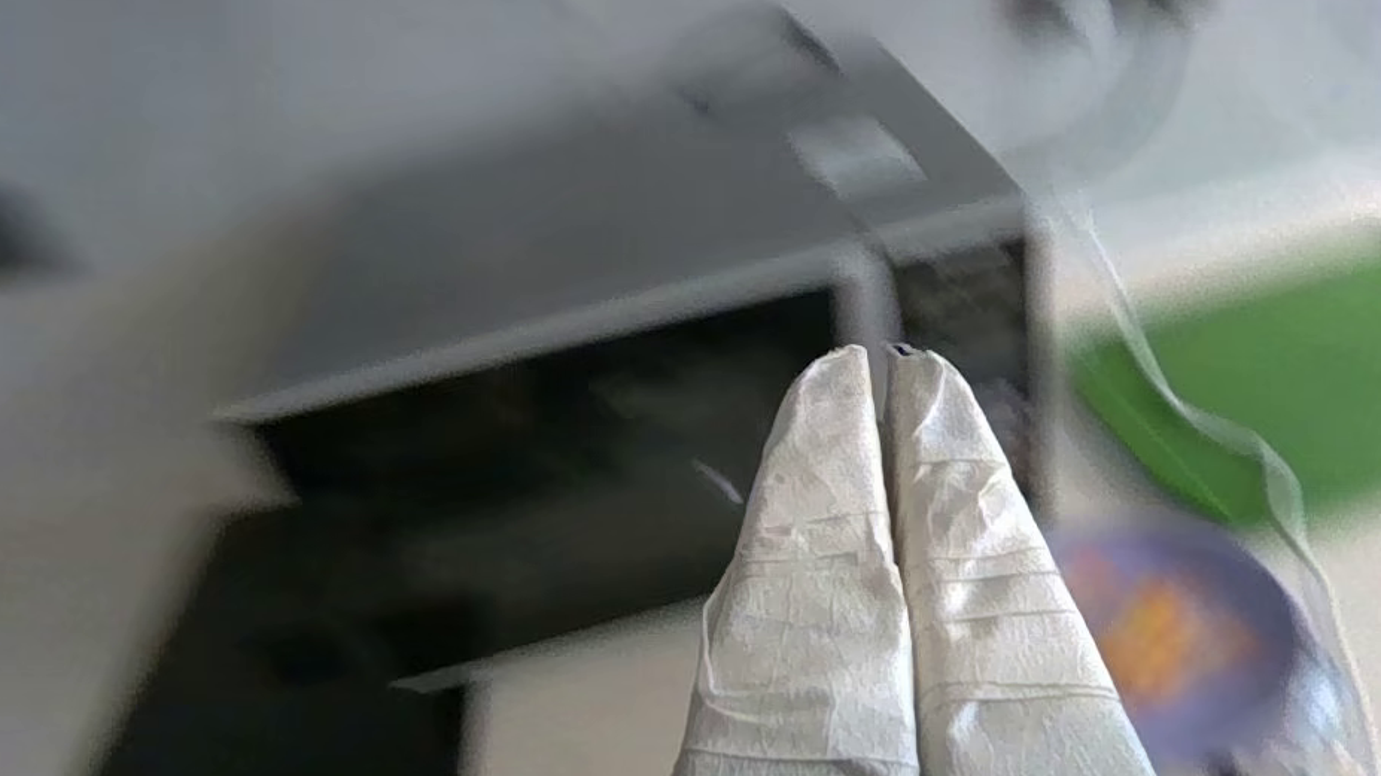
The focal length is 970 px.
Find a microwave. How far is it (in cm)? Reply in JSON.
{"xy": [590, 279], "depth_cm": 55.7}
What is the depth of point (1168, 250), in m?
0.941
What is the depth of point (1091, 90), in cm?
90.6
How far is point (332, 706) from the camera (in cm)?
70.9
